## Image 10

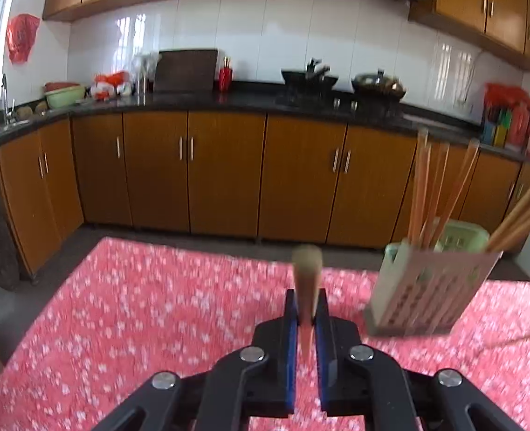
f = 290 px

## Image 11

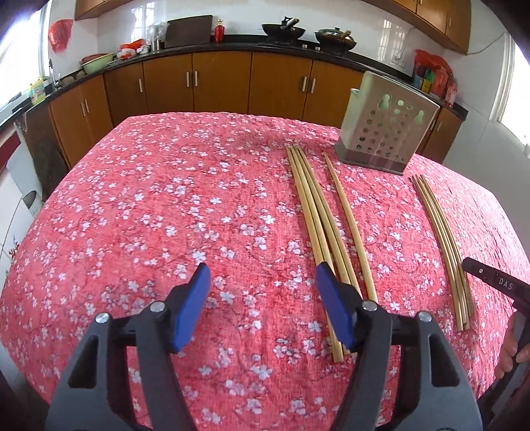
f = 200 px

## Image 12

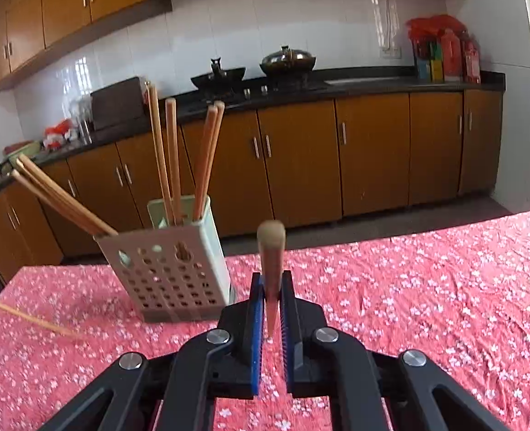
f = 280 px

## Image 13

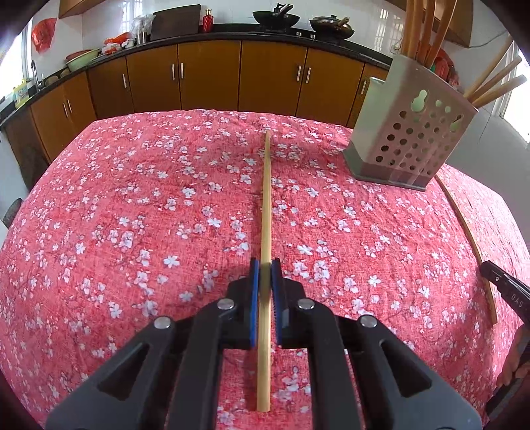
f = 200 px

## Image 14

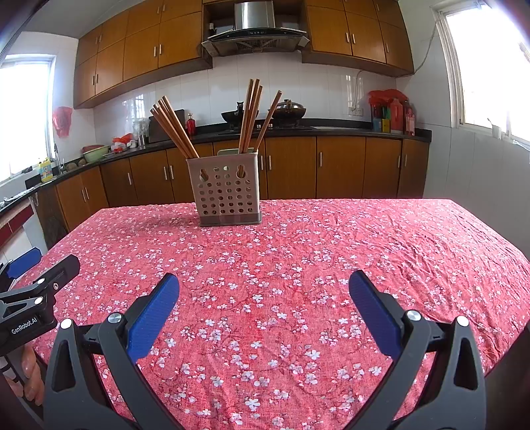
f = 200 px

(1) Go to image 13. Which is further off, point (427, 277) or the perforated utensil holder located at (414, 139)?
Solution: The perforated utensil holder located at (414, 139).
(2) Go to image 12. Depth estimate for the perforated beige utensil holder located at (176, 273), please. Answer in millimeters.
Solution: Around 295 mm.
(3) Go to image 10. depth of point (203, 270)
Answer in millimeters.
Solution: Around 414 mm.
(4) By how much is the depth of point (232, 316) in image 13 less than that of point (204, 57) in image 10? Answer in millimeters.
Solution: 1529 mm.
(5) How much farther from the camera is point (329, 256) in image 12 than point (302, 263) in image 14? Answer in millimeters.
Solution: 116 mm.
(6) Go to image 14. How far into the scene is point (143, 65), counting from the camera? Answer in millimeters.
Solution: Around 1216 mm.
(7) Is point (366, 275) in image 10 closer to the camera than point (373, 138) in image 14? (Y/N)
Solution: Y.
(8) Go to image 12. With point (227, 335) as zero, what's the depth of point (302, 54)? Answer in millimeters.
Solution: Around 1238 mm.
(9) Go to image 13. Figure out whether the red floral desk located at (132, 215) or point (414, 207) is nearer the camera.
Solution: The red floral desk located at (132, 215).
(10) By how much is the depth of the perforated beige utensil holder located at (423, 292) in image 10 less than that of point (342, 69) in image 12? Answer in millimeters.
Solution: 1387 mm.
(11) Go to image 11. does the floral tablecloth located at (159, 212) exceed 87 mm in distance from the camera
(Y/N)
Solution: Y.
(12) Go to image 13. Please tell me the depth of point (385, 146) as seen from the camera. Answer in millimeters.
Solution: Around 174 mm.
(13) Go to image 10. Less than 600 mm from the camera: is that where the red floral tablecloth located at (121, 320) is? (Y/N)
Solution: Y.
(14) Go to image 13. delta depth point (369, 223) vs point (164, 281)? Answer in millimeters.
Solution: Around 51 mm.
